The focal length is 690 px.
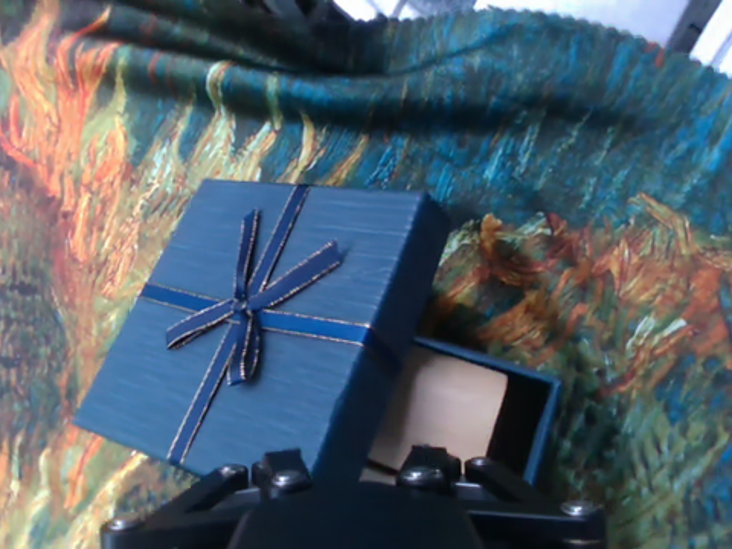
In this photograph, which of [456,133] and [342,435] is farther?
[456,133]

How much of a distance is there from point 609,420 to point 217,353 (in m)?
0.202

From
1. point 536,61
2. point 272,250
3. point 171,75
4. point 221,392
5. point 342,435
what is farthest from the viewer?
point 171,75

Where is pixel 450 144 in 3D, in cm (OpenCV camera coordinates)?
(4.9, -7.5, 39.5)

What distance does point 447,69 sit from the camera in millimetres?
362

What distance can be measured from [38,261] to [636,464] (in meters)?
0.377

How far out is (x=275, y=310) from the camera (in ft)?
1.037

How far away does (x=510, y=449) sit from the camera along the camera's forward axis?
31.4cm

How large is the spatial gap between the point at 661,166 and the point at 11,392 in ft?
1.357

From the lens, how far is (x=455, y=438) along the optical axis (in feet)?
1.051

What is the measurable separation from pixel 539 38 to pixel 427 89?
62 mm

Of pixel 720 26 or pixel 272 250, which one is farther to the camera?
pixel 720 26

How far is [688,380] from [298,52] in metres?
0.273

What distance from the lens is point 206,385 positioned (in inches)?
12.39

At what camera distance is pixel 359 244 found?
31.2 cm

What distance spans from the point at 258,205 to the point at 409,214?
8.8 cm

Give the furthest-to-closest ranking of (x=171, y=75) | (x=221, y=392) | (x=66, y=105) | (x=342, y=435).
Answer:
1. (x=66, y=105)
2. (x=171, y=75)
3. (x=221, y=392)
4. (x=342, y=435)

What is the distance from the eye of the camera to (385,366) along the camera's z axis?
0.300 metres

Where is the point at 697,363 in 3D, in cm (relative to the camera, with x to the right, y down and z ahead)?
(17.1, 4.6, 35.7)

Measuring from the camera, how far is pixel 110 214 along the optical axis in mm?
441

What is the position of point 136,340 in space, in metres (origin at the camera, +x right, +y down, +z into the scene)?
(-0.117, 0.034, 0.352)

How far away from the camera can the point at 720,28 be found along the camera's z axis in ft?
1.229
